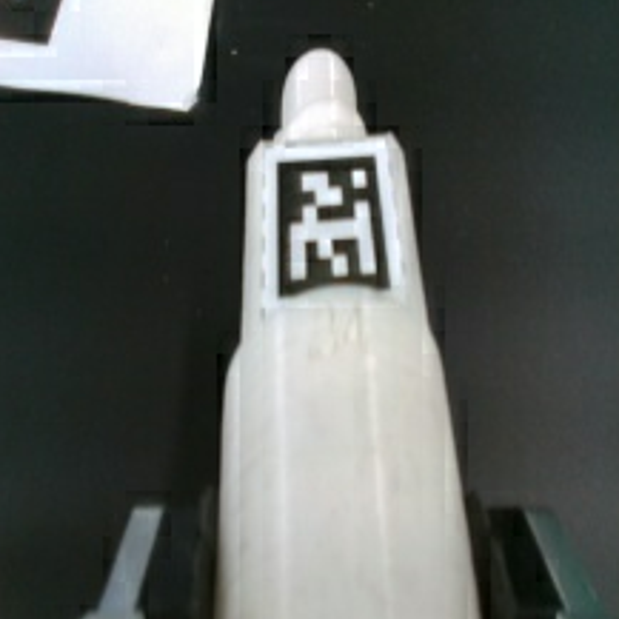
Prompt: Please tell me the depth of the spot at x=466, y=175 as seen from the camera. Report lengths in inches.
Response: about 5.3 in

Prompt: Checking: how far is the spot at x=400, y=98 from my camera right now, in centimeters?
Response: about 14.1 cm

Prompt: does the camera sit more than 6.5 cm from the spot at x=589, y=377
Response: yep

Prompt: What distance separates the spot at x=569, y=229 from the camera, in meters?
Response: about 0.128 m

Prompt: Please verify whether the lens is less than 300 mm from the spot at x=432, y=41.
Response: yep

